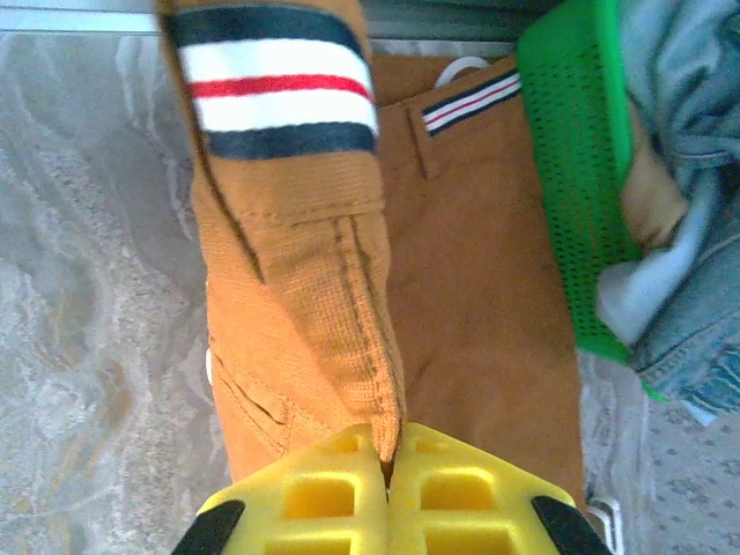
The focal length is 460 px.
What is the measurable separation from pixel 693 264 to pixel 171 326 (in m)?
0.313

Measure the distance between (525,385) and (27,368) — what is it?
34.5cm

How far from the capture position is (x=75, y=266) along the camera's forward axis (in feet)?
0.637

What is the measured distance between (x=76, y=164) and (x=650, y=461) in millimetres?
746

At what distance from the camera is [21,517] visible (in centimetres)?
18.6

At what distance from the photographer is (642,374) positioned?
322mm

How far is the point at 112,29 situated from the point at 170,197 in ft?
0.249

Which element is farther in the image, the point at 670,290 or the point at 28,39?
the point at 670,290

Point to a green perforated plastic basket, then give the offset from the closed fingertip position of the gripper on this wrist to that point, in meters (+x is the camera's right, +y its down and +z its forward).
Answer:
(572, 174), offset (0.158, -0.119, 0.271)

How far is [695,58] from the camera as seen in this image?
0.283 meters

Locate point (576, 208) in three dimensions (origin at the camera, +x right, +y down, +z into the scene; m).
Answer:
(0.166, -0.057, 0.373)

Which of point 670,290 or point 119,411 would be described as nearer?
point 119,411

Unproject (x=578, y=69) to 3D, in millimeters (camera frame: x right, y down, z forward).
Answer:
(148, -152, 327)

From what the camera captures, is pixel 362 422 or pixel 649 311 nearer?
pixel 362 422

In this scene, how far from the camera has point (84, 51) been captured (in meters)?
0.193

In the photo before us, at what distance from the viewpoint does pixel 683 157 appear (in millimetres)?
285

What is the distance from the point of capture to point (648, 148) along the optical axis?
0.992 feet

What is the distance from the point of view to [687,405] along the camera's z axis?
14.75 inches
